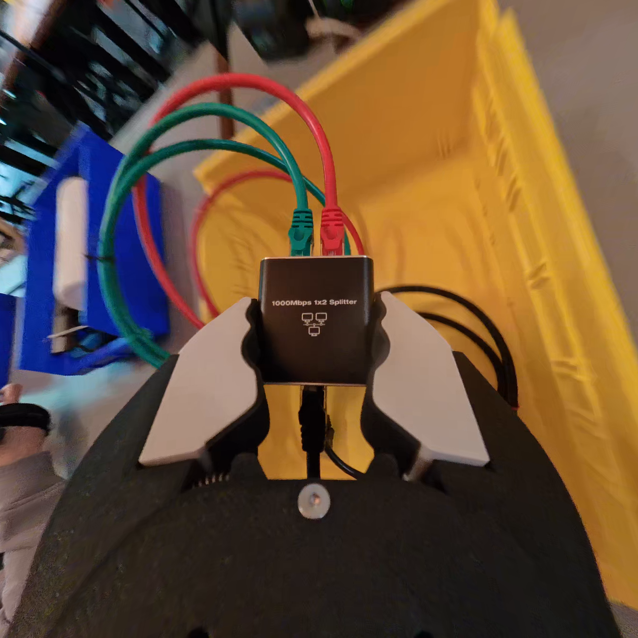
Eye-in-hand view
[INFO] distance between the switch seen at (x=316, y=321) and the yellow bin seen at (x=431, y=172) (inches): 7.5
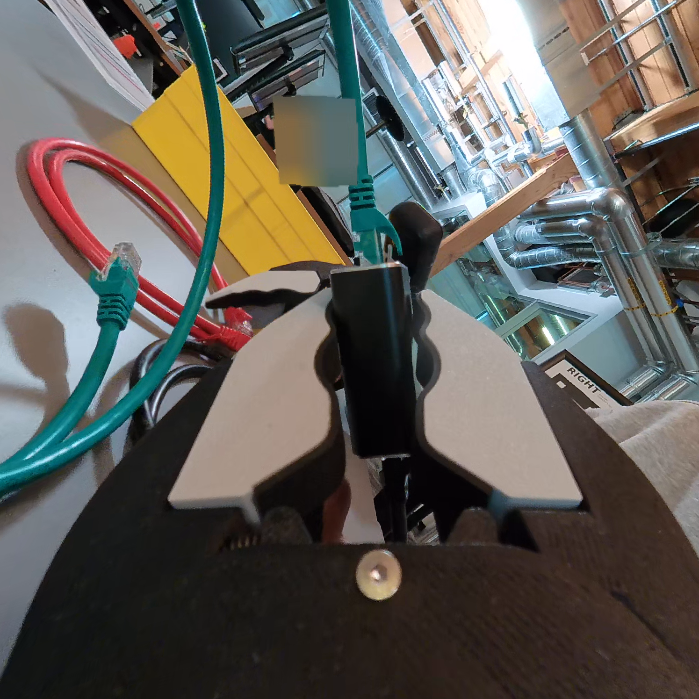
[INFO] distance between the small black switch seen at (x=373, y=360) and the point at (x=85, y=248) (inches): 6.2
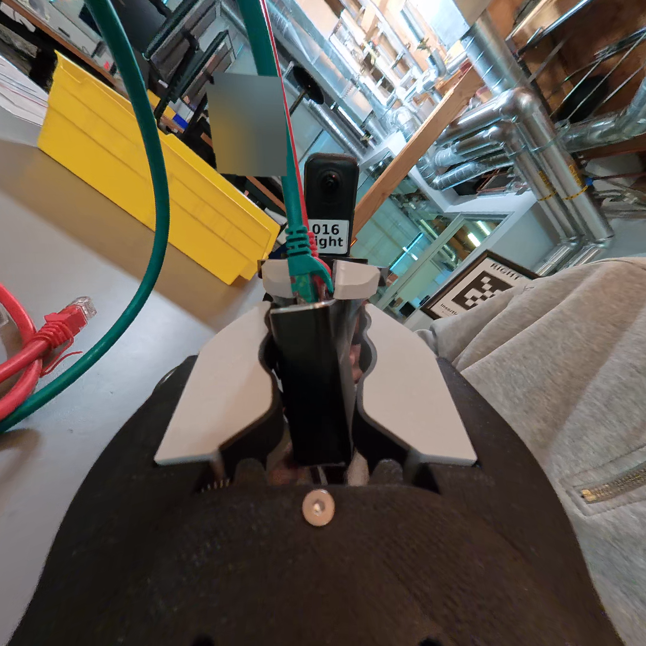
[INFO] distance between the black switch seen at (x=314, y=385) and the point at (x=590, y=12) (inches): 148.4
